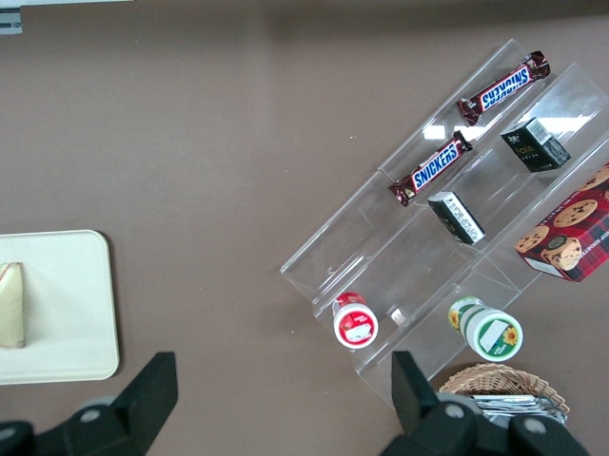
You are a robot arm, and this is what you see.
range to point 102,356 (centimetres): 63
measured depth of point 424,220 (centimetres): 62
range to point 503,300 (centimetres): 51
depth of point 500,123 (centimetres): 59
